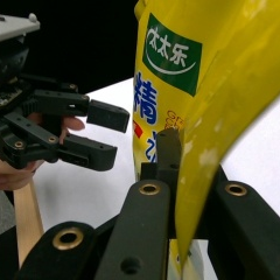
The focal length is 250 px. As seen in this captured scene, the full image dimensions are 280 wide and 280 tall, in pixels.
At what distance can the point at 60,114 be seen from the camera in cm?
24.3

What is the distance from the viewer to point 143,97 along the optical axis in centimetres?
14.9

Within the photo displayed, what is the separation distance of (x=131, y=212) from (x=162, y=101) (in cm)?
8.0

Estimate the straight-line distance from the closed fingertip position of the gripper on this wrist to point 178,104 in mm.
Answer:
27

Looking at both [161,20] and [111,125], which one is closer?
[161,20]

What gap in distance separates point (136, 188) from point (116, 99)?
396mm

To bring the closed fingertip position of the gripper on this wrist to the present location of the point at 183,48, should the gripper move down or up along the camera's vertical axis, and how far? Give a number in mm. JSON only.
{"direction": "up", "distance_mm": 42}

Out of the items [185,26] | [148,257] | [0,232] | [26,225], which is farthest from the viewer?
[0,232]

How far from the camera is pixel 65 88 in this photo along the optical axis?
252 millimetres

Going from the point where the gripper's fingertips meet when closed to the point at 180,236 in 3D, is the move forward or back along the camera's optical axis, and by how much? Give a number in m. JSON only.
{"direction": "back", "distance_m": 0.030}

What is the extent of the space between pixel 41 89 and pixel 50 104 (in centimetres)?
2.2

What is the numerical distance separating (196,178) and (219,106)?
2.2 centimetres

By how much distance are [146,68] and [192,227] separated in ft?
0.27

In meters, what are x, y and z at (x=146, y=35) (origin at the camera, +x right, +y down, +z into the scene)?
(0.003, -0.050, 0.120)

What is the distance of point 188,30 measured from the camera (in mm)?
93

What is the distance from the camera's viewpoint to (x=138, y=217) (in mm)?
63

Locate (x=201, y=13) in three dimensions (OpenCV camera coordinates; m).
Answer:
(0.021, -0.044, 0.087)

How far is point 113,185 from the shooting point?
0.31 m

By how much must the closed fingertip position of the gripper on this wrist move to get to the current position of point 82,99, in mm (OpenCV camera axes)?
(-69, -44, 128)

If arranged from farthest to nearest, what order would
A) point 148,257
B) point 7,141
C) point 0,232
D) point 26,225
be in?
point 0,232 → point 26,225 → point 7,141 → point 148,257

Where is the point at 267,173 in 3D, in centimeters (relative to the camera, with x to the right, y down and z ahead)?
(14.8, 3.9, 28.4)

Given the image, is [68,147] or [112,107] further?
[112,107]

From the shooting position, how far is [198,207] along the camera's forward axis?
0.246ft

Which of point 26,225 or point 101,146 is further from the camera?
point 26,225

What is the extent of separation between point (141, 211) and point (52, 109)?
0.20 meters

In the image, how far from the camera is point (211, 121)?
6.5 centimetres

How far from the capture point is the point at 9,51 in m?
0.20
